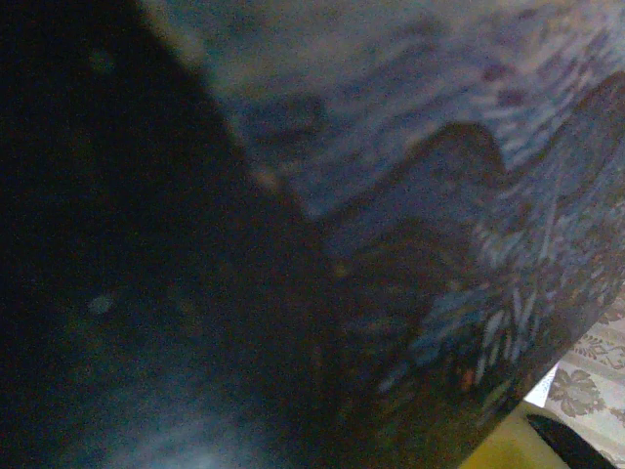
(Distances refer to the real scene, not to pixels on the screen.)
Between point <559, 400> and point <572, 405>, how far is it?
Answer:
My estimate is 17 millimetres.
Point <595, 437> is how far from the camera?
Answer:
514 millimetres from the camera.
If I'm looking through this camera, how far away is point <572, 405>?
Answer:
That's 536 millimetres.
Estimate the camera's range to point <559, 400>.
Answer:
It's 548 millimetres away.
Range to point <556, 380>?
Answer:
Point <556, 380> sits about 555 millimetres away.
